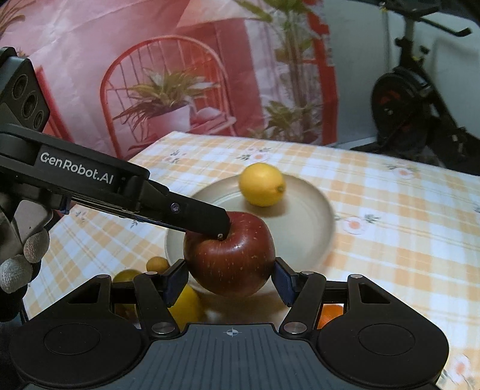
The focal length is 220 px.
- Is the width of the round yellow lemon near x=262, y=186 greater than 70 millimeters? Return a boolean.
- false
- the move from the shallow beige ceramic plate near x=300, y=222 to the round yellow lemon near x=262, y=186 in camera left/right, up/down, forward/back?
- 46 millimeters left, then 43 millimeters up, then 5 millimeters forward
